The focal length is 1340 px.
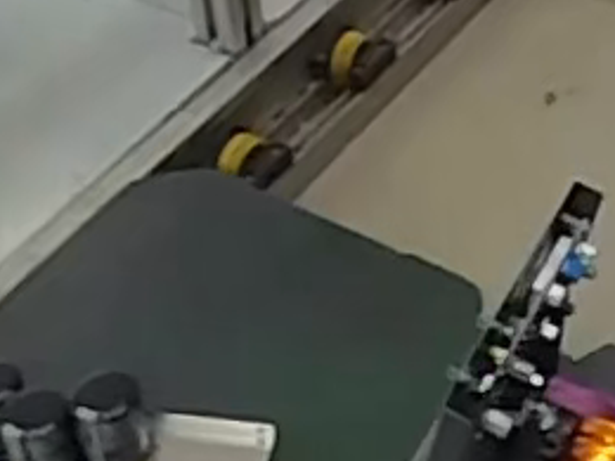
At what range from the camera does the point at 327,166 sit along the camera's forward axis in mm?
1022

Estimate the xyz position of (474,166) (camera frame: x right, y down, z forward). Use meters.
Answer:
(0.134, -0.051, 1.068)

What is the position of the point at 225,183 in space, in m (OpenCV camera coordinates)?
(-0.053, -0.032, 0.903)

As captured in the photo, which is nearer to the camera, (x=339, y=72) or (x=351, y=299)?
(x=351, y=299)

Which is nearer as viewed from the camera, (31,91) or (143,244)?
(143,244)

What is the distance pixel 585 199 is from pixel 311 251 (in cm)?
27.6

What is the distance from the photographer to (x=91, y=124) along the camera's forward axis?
39.88 inches

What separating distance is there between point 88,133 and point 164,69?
90mm

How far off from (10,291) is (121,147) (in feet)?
0.618

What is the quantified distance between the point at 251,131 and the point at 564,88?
293 millimetres

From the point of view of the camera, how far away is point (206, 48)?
1049mm

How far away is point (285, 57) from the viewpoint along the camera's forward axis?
1070 mm

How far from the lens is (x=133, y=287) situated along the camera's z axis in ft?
2.879

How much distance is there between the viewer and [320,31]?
1.082 meters

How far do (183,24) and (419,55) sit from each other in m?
0.198

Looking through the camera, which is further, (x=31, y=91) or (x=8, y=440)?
(x=31, y=91)

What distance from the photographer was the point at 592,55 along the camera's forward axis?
1.185 metres

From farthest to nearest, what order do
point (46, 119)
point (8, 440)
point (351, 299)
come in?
point (46, 119)
point (351, 299)
point (8, 440)

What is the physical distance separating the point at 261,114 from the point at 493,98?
7.84 inches

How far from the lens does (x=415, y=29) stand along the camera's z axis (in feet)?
3.728

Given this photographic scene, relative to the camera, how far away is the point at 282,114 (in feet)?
3.439

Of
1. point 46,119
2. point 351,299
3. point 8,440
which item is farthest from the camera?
point 46,119

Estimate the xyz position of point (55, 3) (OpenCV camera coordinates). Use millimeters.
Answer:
(-204, -187, 1133)
